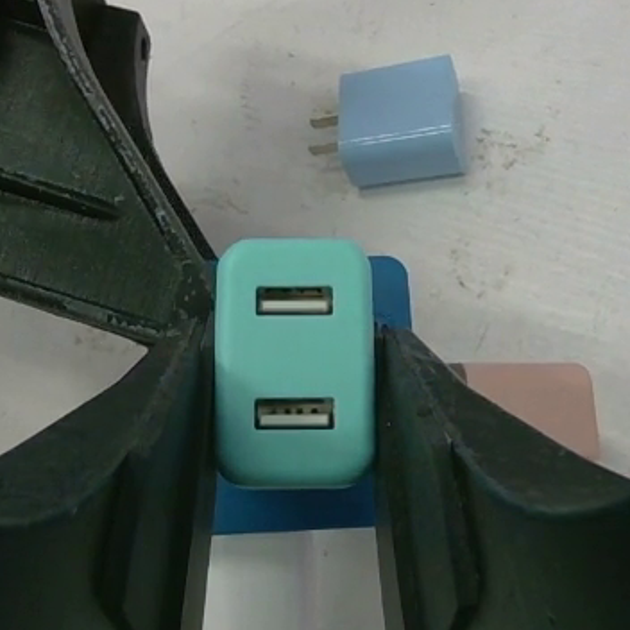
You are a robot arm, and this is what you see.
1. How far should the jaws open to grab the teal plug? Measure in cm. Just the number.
2.5
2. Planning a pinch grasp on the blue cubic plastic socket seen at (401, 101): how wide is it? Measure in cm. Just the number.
4.3
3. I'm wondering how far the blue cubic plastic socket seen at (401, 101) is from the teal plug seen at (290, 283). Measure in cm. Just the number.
16.8
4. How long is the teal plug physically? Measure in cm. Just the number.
3.9
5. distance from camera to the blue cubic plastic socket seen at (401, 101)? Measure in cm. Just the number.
28.1
